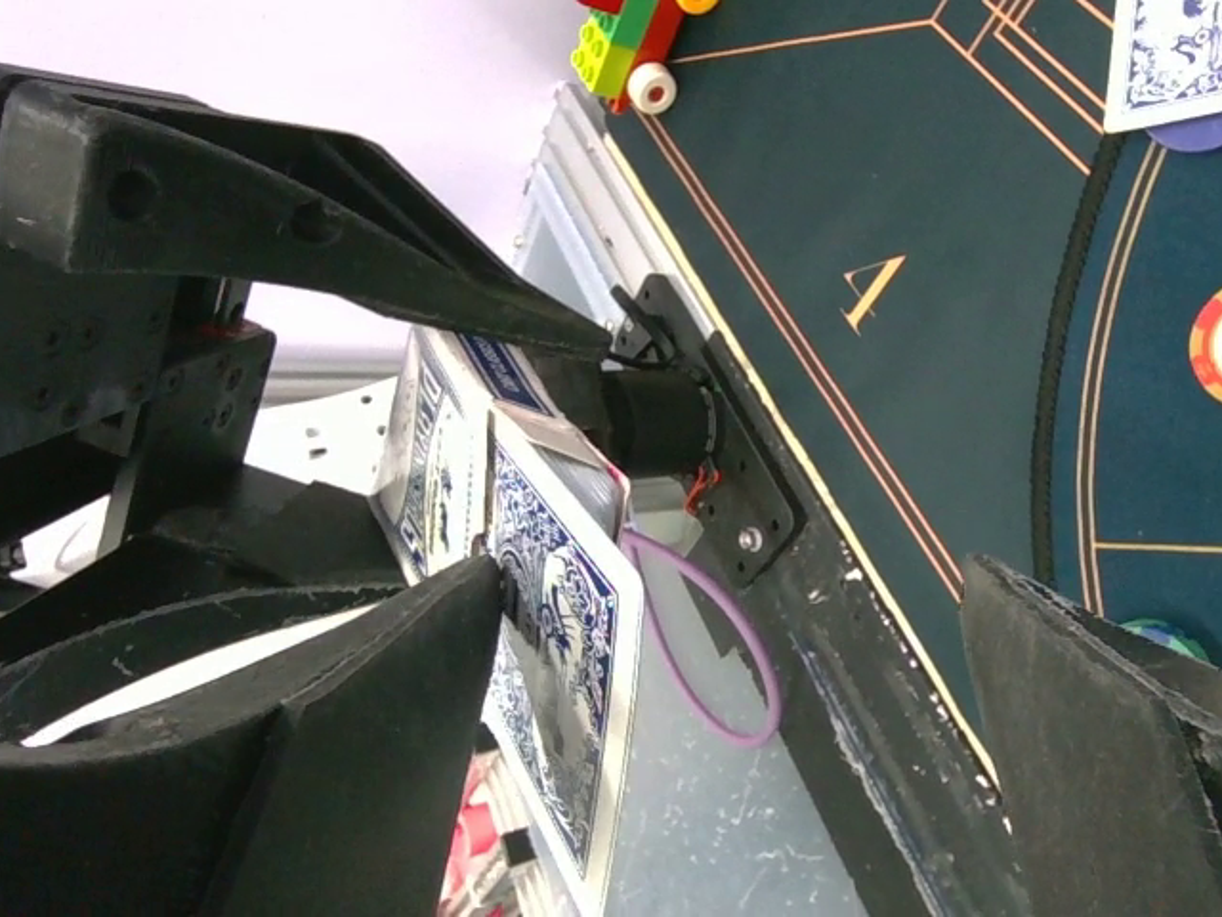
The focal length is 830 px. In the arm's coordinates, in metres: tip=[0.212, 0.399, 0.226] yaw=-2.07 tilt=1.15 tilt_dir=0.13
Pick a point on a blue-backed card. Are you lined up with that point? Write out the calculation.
Blue-backed card: at (1207, 56)
Where the gripper would land if it went straight down: (726, 616)
Offset right in the image ≈ 0.006 m
Offset up in the image ≈ 0.160 m
Image right, in the arm's axes = (cos(yaw), sin(yaw)) = (cos(-2.07), sin(-2.07)) = (-0.479, -0.878)
Image up, in the arm's axes = (-sin(yaw), cos(yaw)) = (0.878, -0.479)
Move = offset right * image right + offset up * image up = 0.006 * (-0.479, -0.878) + 0.160 * (0.878, -0.479) = (0.138, -0.082) m
New position = tip + move = (0.212, 0.399) + (0.138, -0.082) = (0.350, 0.317) m
Distance to move = sqrt(0.138^2 + (-0.082)^2) = 0.161 m
Lined up (within 0.02 m)? 0.161 >= 0.02, so no
